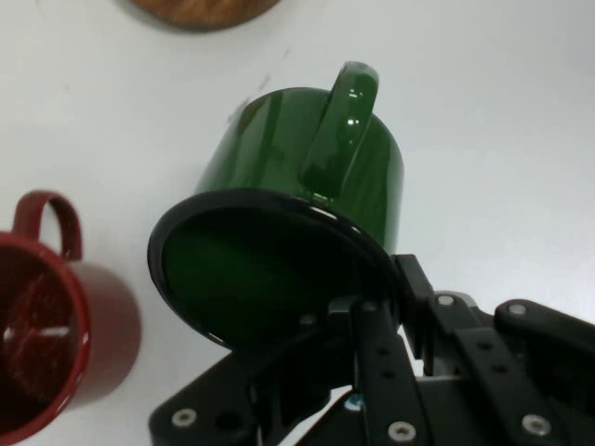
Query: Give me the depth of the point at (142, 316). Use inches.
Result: 13.1 inches
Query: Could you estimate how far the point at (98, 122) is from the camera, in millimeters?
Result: 360 millimeters
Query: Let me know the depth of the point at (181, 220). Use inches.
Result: 6.9 inches
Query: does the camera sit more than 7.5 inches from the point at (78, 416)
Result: Yes
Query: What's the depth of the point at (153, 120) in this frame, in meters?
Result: 0.360 meters
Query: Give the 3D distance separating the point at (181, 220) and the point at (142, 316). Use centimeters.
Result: 17.6 centimeters
